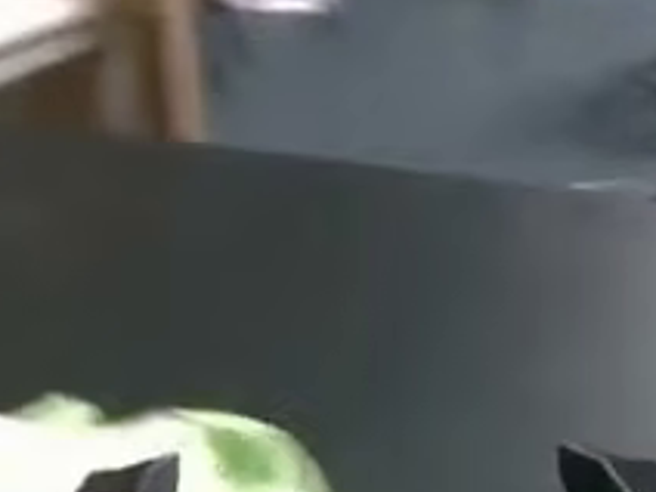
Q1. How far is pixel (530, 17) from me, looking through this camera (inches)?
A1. Pixel (530, 17) sits about 183.3 inches away.

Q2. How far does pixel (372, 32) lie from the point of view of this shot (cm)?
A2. 440.1 centimeters from the camera.

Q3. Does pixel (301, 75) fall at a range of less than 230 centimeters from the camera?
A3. No

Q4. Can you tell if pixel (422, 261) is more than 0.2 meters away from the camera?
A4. Yes

